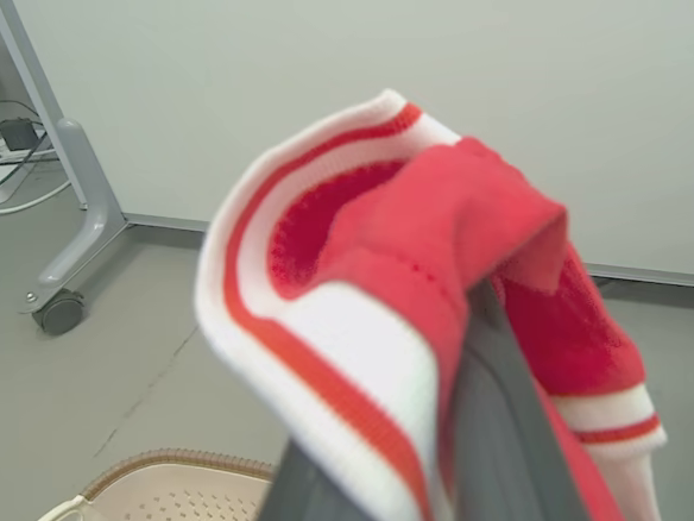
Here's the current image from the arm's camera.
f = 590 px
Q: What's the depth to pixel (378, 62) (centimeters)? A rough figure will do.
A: approximately 63 cm
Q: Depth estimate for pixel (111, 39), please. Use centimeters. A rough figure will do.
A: approximately 74 cm
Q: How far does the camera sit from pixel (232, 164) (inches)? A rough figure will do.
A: approximately 32 in
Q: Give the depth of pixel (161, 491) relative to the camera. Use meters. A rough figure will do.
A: approximately 0.55 m
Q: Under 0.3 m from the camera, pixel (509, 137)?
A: no
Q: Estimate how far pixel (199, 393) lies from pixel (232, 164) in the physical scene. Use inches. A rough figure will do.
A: approximately 12 in
